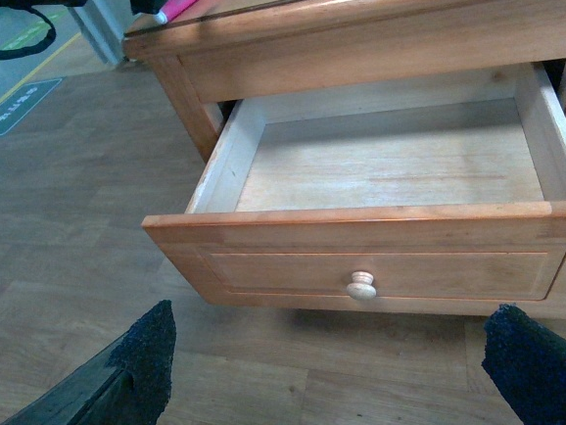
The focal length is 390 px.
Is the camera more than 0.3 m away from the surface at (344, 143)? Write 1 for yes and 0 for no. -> 1
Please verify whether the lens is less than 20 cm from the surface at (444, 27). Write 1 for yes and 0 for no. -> 0
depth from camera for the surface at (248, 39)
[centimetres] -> 36.5 cm
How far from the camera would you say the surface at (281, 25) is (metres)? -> 0.347 m
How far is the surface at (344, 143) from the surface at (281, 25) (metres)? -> 0.184 m
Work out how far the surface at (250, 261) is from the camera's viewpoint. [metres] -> 0.341 m
